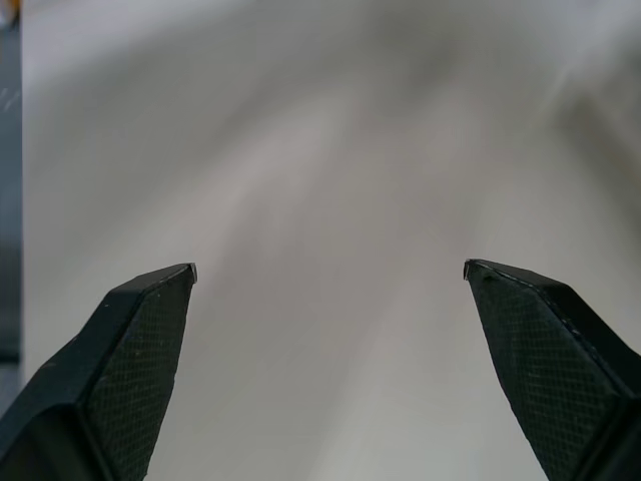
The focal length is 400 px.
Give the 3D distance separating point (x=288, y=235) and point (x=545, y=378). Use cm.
From point (x=288, y=235) to point (x=545, y=378) it is 12.2 cm.
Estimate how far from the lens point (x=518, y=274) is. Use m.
Measured from the camera, point (x=518, y=274) is 0.084 m away.
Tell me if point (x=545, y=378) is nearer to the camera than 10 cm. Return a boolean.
true
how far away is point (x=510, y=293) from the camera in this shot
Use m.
Point (x=510, y=293) sits 0.081 m from the camera.
